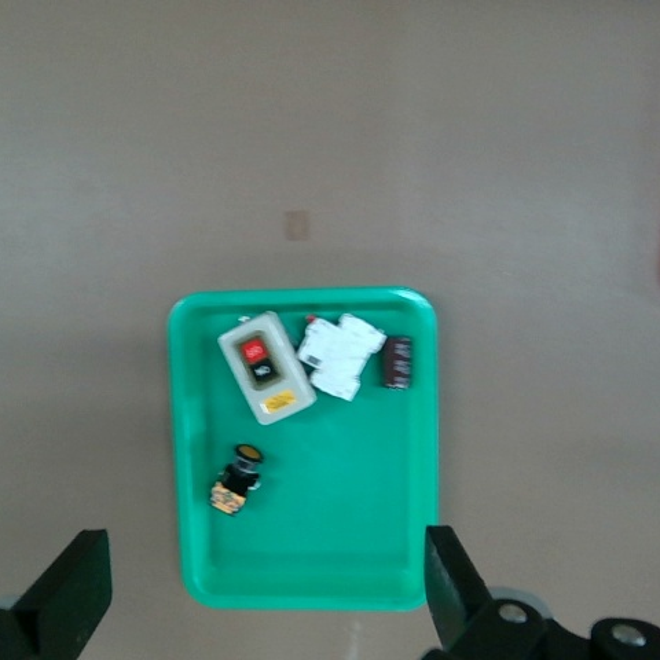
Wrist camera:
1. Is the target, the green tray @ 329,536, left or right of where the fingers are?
Right
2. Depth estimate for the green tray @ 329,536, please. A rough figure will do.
22 inches
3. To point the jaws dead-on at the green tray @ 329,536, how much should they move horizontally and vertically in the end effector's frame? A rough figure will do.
Right by 1 inch; down by 7 inches
